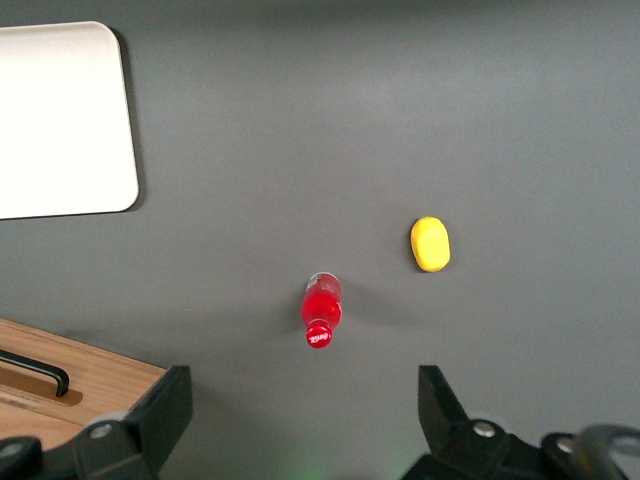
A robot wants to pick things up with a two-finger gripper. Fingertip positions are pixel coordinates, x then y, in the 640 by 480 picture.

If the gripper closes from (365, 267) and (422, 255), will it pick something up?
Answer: No

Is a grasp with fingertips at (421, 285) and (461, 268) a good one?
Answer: No

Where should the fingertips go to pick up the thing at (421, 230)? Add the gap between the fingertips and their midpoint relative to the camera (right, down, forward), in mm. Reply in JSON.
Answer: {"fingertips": [[403, 246], [450, 238]], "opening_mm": 71, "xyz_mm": [153, 3, 577]}

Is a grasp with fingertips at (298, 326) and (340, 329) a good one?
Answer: Yes

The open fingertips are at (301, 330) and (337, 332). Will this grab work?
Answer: Yes

